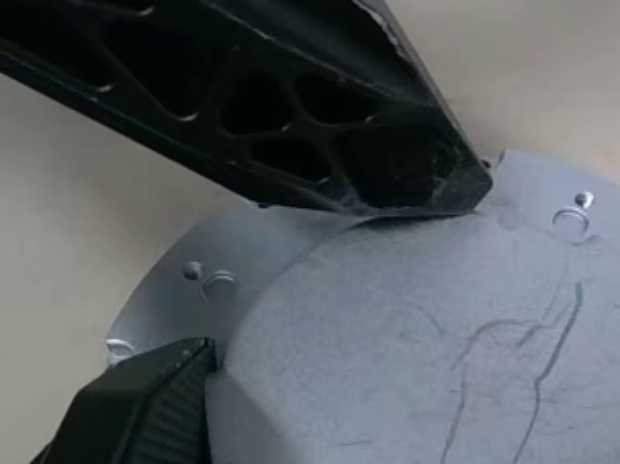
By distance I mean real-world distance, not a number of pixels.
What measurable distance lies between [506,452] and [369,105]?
0.043 metres

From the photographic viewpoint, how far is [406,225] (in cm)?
10.7

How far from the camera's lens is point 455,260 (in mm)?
103

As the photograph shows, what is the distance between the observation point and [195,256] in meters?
0.111

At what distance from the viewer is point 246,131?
3.75 inches

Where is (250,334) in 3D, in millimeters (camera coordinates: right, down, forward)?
(-7, 13, 100)

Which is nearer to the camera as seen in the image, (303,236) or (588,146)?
(303,236)

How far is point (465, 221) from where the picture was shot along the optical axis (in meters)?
0.107

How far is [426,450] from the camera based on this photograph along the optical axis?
0.292 feet

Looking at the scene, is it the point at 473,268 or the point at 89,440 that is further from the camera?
the point at 473,268

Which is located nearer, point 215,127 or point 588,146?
point 215,127

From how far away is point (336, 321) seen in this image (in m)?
0.099

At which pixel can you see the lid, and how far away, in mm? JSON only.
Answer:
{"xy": [465, 399], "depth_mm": 92}

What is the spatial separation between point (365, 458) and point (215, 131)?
4.1cm

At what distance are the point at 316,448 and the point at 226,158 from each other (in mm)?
36

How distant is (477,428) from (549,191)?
0.129ft

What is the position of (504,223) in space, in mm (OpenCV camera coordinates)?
(26, -1, 107)

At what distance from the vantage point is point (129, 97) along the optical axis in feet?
0.290
